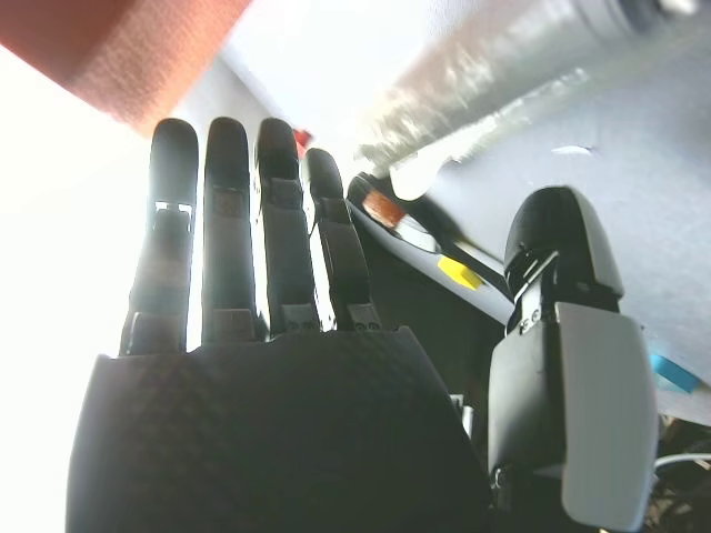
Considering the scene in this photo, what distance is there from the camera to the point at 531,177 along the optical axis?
0.601ft

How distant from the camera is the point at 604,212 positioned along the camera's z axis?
0.554 ft
